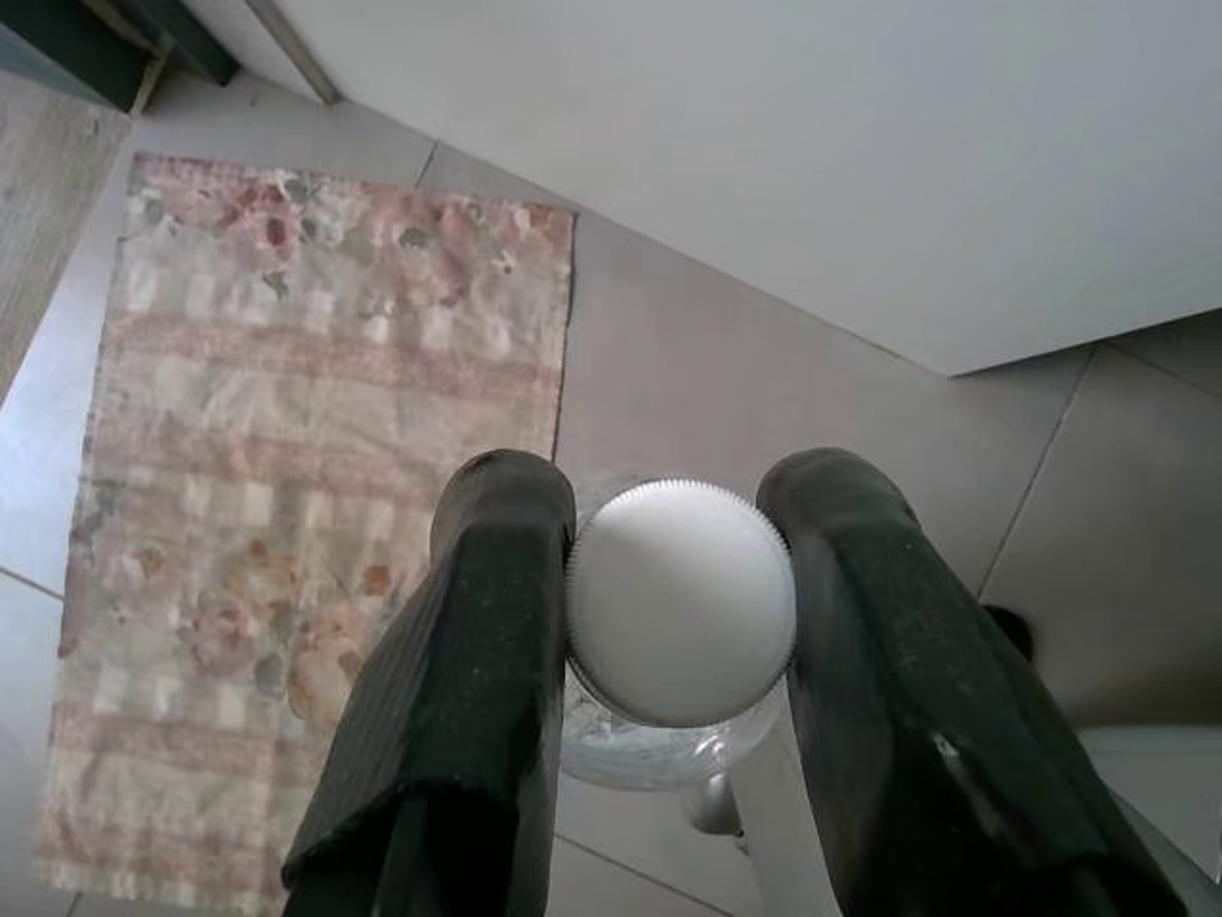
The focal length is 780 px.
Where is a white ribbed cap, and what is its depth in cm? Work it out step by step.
Position in the image: (680, 577)
Edge pixels: (676, 480), (686, 724)
Size in the image = √((686 − 676)² + (724 − 480)²) = 244 px
Real size ≈ 2.6 cm
Distance from the camera = focal length × real size ÷ size in the image = 780 × 2.6 ÷ 244 = 8.3 cm
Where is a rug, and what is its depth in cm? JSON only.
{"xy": [319, 339], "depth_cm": 66.0}
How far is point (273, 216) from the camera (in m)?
0.66
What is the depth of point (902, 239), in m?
0.44
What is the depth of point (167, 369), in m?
0.66
